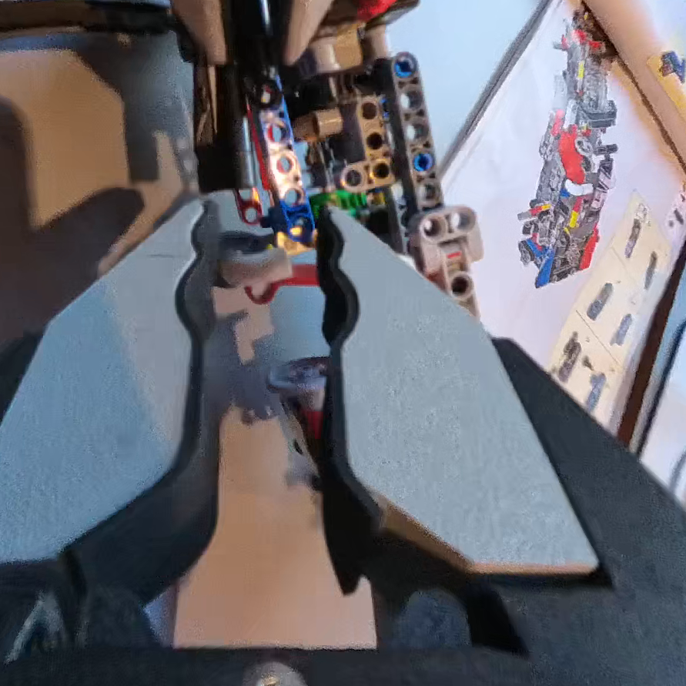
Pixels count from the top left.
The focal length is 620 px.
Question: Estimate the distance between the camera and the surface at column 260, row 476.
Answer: approx. 10.0 in

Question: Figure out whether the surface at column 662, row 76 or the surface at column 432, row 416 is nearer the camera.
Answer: the surface at column 432, row 416

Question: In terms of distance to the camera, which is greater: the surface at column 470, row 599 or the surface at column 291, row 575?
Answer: the surface at column 291, row 575

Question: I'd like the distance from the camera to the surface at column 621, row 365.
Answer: approx. 16.1 in

